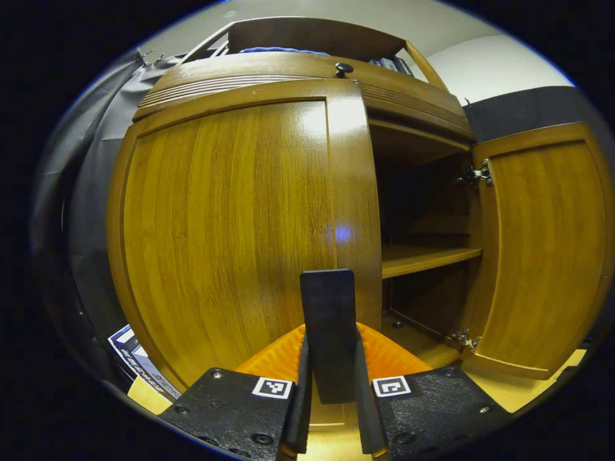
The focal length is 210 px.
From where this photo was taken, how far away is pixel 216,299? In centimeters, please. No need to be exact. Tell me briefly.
Depth: 14cm.
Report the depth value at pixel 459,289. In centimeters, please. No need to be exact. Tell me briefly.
Estimated at 31cm.
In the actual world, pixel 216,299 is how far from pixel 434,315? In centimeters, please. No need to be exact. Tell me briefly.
About 48cm, straight-line.
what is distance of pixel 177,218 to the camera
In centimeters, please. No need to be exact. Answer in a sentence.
The depth is 14cm.
